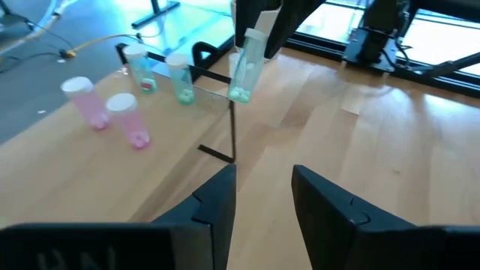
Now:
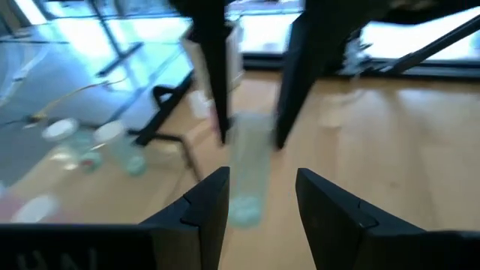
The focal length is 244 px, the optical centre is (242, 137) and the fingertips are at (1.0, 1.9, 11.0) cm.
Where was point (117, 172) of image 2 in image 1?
[168, 99]
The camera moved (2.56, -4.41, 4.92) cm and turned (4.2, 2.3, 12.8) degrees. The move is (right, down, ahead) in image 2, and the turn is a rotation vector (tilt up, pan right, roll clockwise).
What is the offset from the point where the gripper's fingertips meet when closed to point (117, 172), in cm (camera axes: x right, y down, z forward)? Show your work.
Match in image 1: (168, 99)
Lens distortion: small
With the camera's turn undone = (168, 99) rotated by (-4.2, -2.3, -12.8) degrees = (153, 135)
Parallax in y = 135 - 172 = -37 px
Pixels from centre = 135 - 137 = -2 px
Depth = (focal length * move down - pixels from centre * move ahead) / parallax = (244 * (-4.41) - (-2) * 4.92) / (-37) = (-1076.04 - (-9.84)) / (-37) = -1066.2 / (-37) = 28.8 cm
Right of the camera = (x - centre x) * depth / focal length = (117 - 242) * 28.8 / 244 = -14.8 cm
Down from the camera = (y - centre y) * depth / focal length = (172 - 137) * 28.8 / 244 = 4.1 cm
Offset = (right, down, depth) - fingertips = (-14.8, 4.1, 28.8) - (1.0, 1.9, 11.0) = (-15.8, 2.2, 17.8) cm
Between the fingers? no
